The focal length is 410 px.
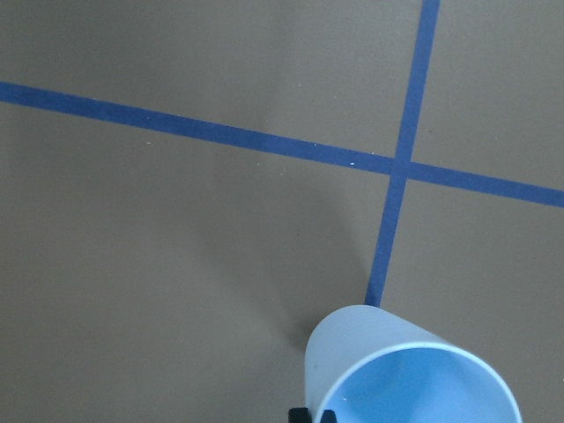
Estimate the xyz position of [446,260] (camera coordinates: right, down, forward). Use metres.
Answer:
(0.099, 0.028, 0.246)

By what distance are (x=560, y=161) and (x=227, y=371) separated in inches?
9.27

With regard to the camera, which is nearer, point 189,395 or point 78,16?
point 78,16

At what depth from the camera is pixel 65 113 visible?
21.4 cm

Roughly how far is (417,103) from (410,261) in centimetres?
9.2

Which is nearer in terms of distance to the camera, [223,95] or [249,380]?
[223,95]

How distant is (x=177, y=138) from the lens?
8.74 inches

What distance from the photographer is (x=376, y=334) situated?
0.182 meters

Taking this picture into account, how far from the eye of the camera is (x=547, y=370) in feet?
0.862

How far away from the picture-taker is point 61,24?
0.209 meters

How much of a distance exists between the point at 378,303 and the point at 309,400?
0.093m

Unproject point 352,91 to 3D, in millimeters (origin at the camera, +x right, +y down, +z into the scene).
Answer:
(40, -68, 229)

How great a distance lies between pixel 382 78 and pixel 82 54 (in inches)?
6.35

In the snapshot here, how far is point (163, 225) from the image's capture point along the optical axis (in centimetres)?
22.6

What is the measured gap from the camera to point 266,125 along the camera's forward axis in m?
0.226

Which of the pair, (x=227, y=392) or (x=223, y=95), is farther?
(x=227, y=392)

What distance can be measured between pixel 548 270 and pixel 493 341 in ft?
0.184

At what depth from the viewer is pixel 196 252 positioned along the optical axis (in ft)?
0.755

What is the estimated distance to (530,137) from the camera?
0.243m

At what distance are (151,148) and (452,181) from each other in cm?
17.3

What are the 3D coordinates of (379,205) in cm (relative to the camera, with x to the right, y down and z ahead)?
(5.7, -0.4, 23.8)
